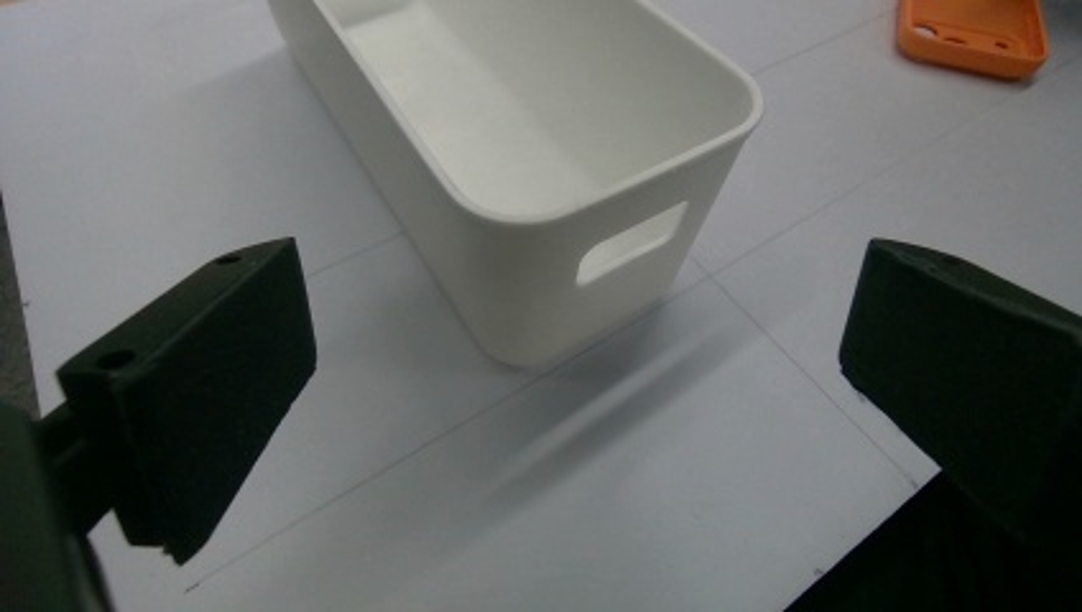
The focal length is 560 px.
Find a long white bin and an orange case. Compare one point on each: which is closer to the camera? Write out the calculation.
Long white bin: at (547, 121), depth ≈ 27.5 cm
Orange case: at (981, 36), depth ≈ 33.6 cm
Depths: 27.5 < 33.6
Closer to the camera: long white bin
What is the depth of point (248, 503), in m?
0.186
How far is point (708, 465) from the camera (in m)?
0.195
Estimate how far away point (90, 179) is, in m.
0.262
